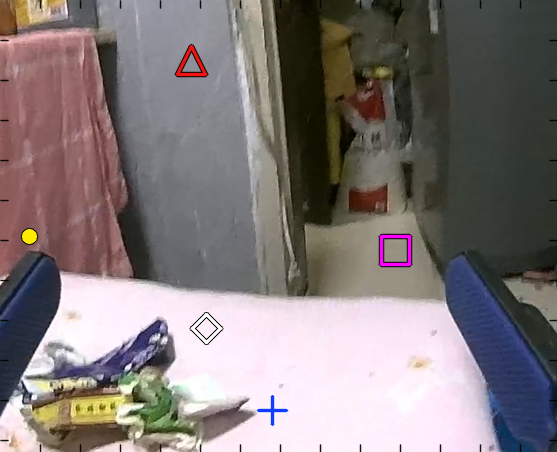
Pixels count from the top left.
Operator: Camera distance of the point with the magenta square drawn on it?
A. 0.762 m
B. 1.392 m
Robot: B
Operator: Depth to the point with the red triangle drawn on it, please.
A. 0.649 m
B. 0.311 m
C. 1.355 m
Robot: A
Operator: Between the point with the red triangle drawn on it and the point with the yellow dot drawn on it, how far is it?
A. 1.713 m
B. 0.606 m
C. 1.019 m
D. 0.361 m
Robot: D
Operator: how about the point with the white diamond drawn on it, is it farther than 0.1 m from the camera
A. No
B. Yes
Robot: B
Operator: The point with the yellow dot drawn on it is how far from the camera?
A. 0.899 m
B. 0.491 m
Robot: B
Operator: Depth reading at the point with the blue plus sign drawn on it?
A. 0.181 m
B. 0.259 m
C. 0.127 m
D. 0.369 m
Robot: B
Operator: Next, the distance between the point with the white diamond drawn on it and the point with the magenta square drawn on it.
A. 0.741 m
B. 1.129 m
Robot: B
